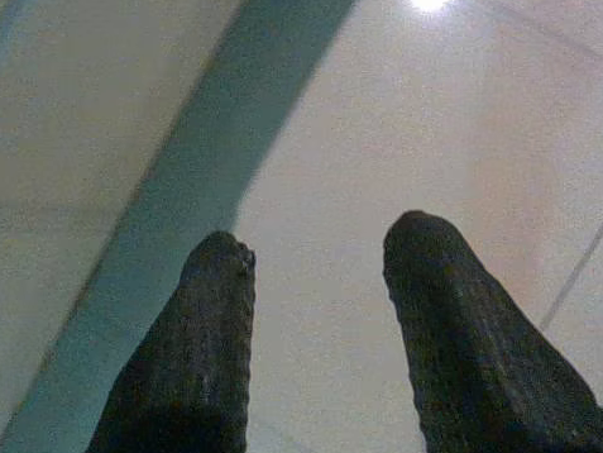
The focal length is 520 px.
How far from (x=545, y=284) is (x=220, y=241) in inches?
22.86

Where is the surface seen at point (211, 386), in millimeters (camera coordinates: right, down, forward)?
(-11, 20, 64)

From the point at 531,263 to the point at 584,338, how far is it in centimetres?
10.3

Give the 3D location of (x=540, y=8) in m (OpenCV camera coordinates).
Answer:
(0.275, -0.252, 0.596)

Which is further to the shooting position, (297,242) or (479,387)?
(297,242)

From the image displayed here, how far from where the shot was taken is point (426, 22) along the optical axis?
0.604 metres

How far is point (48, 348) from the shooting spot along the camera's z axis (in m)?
0.631

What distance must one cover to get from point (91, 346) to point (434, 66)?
548 millimetres

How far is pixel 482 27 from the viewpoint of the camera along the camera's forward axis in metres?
0.601

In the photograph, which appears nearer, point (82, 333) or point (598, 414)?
point (598, 414)

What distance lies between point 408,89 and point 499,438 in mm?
590

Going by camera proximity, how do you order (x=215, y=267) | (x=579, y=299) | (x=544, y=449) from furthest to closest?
1. (x=579, y=299)
2. (x=215, y=267)
3. (x=544, y=449)

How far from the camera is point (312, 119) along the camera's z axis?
24.58 inches

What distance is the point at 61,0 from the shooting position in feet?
1.021

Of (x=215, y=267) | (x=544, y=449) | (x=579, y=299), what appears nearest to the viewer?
(x=544, y=449)

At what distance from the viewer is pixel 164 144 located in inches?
24.50

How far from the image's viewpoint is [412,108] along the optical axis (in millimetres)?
610

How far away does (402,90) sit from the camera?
0.611 meters

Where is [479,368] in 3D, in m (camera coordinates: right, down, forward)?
(0.022, 0.018, 0.065)

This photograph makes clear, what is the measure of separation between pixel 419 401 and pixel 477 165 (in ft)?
1.853

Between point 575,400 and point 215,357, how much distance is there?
0.044 metres

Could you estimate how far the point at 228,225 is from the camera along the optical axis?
24.83 inches

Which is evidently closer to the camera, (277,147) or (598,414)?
(598,414)
